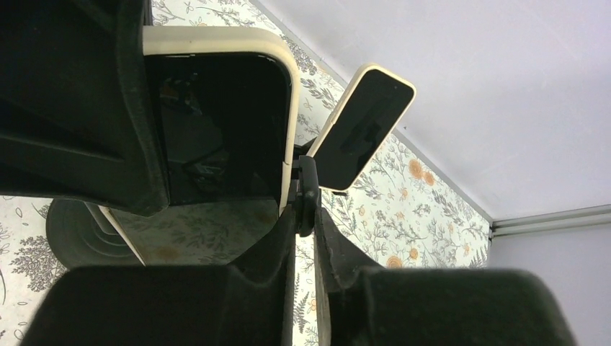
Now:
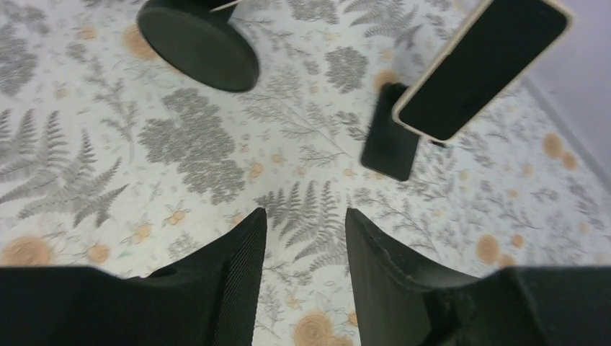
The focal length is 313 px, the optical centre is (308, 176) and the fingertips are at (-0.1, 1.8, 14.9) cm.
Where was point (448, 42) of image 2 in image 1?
[333, 114]
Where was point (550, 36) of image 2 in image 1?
[405, 101]
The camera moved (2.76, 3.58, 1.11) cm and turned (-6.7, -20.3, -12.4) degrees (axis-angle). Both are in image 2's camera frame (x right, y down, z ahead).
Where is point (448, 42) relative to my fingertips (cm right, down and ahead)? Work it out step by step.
Same point in image 1: (333, 114)
Lens distortion: small
Without the rotation = (333, 114) rotated by (6.7, 20.3, 12.4) degrees = (475, 87)
Disparity in y = 87 - 42 = 45 px
Pixels from centre = 87 - 176 = -89 px
Depth = (focal length × move down - pixels from centre × move ahead) / disparity = (313 × 3.58 - (-89) × 1.11) / 45 = (1120.54 - (-98.79)) / 45 = 1219.33 / 45 = 27.1 cm
Right of the camera ≈ 12.3 cm
Down from the camera ≈ -11.7 cm
From the fingertips = (right, down, depth) - fingertips = (12.3, -11.7, 27.1) - (-0.1, 1.8, 14.9) = (12.4, -13.5, 12.2) cm
Would closing now pinch that exact spot? no
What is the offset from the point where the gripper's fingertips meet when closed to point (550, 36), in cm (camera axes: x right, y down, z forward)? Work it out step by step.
Same point in image 1: (405, 101)
Lens distortion: small
Without the rotation = (405, 101) rotated by (6.7, 20.3, 12.4) degrees = (578, 83)
Disparity in y = 83 - 36 = 47 px
Pixels from centre = 83 - 176 = -93 px
Depth = (focal length × move down - pixels from centre × move ahead) / disparity = (313 × 3.58 - (-93) × 1.11) / 47 = (1120.54 - (-103.23)) / 47 = 1223.77 / 47 = 26.0 cm
Right of the camera ≈ 20.5 cm
Down from the camera ≈ -11.8 cm
From the fingertips = (right, down, depth) - fingertips = (20.5, -11.8, 26.0) - (-0.1, 1.8, 14.9) = (20.6, -13.6, 11.1) cm
Would closing now pinch that exact spot? no
